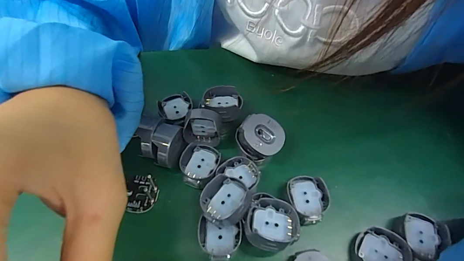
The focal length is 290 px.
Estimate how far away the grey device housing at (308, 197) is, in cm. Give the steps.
Opposite edges: (307, 175), (307, 225)
True size ≈ 3.1 cm
Size in the image = 225 - 175 = 50 px
Distance = focal length · true size / size in the image = 290 · 3.1 / 50 = 18.0 cm
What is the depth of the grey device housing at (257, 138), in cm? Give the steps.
Opposite edges: (243, 121), (276, 153)
True size ≈ 3.1 cm
Size in the image = √((276 - 243)² + (153 - 121)²) = 46 px
Distance = focal length · true size / size in the image = 290 · 3.1 / 46 = 19.5 cm
